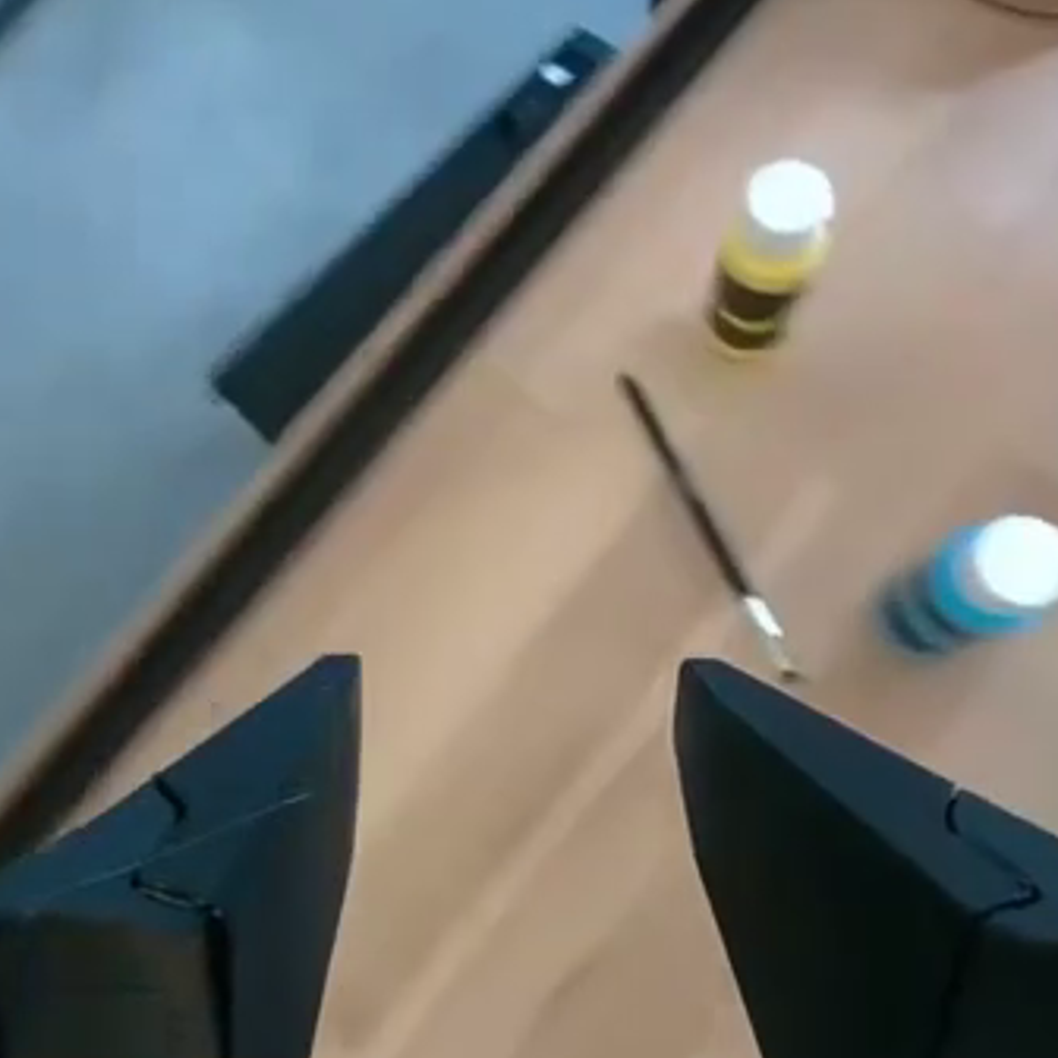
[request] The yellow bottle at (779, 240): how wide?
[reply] Around 3.3 cm.
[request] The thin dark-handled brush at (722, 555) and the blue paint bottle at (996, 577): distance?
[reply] Around 11.8 cm.
